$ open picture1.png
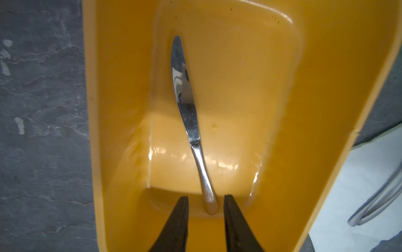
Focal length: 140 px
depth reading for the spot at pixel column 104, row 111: 0.08 metres.
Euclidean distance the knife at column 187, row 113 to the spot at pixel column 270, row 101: 0.09 metres.
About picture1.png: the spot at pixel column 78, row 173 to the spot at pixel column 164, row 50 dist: 0.16 metres.
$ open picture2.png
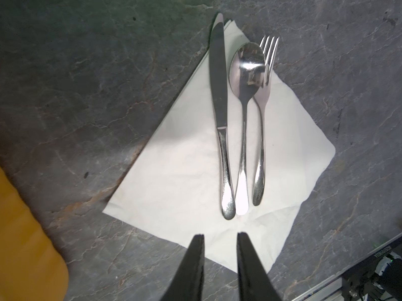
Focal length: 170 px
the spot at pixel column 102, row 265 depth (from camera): 0.17 metres.
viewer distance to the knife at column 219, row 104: 0.16 metres.
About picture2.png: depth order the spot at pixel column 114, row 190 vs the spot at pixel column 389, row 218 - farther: The spot at pixel column 389, row 218.
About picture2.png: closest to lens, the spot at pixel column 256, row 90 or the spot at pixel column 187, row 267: The spot at pixel column 187, row 267.
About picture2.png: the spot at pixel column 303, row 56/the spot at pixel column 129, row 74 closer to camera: The spot at pixel column 129, row 74.
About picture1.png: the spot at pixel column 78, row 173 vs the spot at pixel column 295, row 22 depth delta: 0.03 metres.
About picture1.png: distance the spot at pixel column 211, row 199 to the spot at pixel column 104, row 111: 0.15 metres.
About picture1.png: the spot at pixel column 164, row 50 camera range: 0.12 metres.
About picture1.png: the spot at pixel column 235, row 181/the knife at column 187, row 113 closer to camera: The knife at column 187, row 113.
